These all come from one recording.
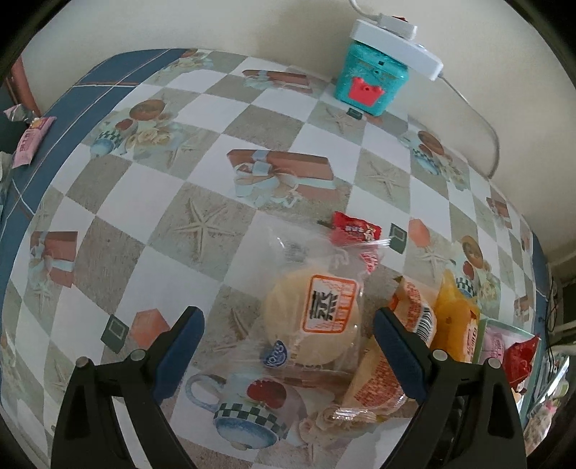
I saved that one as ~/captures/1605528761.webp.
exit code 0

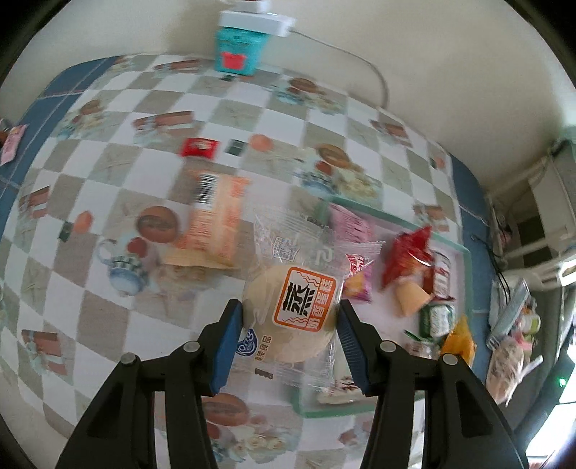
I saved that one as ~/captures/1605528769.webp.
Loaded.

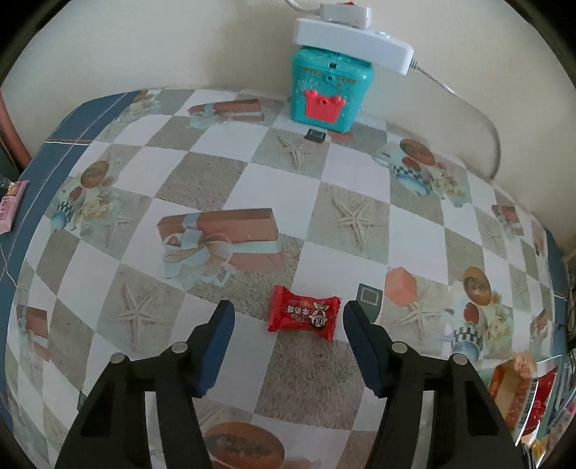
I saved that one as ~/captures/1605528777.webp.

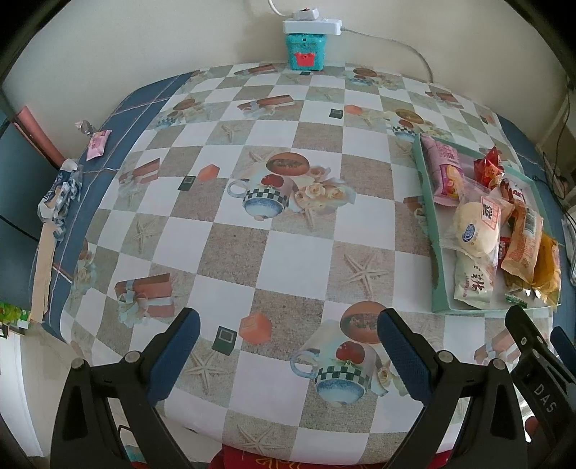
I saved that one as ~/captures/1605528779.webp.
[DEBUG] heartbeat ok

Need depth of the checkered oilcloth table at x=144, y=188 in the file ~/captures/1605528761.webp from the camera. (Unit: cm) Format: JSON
{"value_cm": 15.3}
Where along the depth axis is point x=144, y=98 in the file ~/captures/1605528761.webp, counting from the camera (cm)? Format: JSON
{"value_cm": 18.8}
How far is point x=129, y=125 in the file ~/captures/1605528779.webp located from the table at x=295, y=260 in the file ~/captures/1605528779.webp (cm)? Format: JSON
{"value_cm": 50.4}
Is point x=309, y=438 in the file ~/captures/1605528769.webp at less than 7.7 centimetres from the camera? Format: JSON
{"value": false}
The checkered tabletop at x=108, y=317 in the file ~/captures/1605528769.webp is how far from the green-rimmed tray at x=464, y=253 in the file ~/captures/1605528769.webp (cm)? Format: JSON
{"value_cm": 50.9}
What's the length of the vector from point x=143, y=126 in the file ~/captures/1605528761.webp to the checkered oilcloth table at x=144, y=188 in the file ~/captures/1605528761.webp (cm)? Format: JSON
{"value_cm": 8.8}
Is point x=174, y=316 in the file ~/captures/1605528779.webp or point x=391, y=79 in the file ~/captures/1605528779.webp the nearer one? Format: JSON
{"value": "point x=174, y=316 in the file ~/captures/1605528779.webp"}
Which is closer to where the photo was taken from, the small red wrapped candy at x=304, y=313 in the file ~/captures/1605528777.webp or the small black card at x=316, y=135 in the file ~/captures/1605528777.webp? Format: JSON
{"value": "small red wrapped candy"}
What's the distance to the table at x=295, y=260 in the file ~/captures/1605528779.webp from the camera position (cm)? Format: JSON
{"value_cm": 21.2}
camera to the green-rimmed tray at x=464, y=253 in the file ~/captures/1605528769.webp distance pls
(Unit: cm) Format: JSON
{"value_cm": 29.2}
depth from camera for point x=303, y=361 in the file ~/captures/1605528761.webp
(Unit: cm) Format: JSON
{"value_cm": 10.9}
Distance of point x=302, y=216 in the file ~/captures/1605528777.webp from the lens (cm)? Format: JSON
{"value_cm": 16.6}
